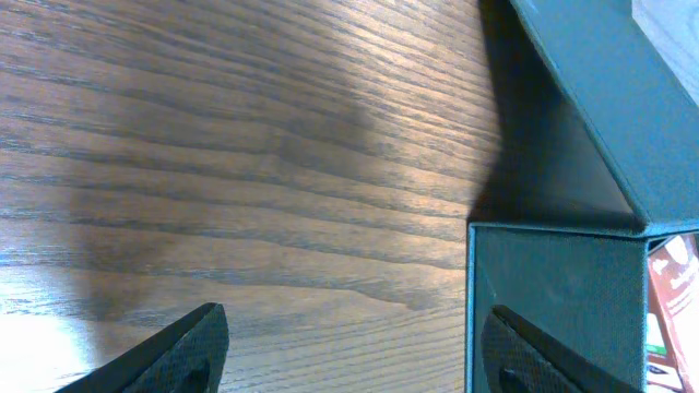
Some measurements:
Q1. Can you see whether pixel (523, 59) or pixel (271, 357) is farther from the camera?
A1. pixel (523, 59)

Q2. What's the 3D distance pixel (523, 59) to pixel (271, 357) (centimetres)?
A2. 22.2 cm

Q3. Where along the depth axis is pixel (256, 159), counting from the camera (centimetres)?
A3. 13.5 cm

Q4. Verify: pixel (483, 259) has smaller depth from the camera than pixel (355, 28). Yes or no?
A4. no

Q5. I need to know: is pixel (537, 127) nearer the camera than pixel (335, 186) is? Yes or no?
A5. no

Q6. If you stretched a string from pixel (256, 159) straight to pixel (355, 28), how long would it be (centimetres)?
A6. 7.5 cm

